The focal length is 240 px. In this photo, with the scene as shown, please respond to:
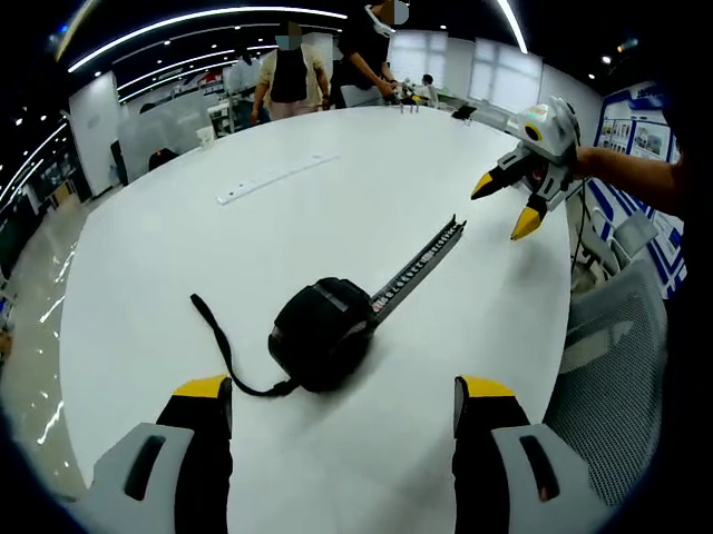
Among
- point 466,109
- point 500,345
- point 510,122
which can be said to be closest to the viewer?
point 500,345

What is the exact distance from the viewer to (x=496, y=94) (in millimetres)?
3353

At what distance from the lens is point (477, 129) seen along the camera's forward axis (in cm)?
112.6

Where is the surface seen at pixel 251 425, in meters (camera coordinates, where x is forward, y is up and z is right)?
(0.164, -0.139, -0.090)

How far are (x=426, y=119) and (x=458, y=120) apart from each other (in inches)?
15.88

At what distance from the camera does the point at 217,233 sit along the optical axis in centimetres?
33.8

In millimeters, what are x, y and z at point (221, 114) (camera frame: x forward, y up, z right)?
(2306, 2140, -1772)

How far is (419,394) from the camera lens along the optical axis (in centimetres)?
19.1

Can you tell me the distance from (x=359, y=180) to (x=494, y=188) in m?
0.272

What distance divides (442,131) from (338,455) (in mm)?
1170

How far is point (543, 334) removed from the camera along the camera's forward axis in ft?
0.736

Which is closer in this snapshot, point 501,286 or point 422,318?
point 422,318

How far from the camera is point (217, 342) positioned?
21.2 cm

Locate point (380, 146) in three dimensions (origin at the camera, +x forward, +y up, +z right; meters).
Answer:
(0.637, 0.378, 0.088)

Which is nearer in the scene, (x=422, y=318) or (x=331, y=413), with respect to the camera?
(x=331, y=413)

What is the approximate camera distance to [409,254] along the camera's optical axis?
1.028ft

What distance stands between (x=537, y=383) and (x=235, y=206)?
1.762 feet

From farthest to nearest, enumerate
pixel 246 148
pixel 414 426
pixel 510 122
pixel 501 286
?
pixel 510 122, pixel 246 148, pixel 501 286, pixel 414 426

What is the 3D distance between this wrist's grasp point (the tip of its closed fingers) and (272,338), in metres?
0.070

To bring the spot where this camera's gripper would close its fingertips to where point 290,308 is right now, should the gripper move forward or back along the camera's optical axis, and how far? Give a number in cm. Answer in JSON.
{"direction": "forward", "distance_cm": 3.5}

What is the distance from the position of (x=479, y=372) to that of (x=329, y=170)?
0.475 metres

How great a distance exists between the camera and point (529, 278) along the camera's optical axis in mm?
289

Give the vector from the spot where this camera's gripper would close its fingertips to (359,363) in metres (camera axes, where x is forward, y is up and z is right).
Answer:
(0.096, -0.029, 0.004)

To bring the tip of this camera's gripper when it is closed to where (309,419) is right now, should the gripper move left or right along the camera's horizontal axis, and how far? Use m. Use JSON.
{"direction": "left", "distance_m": 0.040}

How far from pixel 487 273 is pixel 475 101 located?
19.711ft

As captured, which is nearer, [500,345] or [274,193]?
[500,345]

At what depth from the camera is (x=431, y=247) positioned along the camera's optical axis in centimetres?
31.2
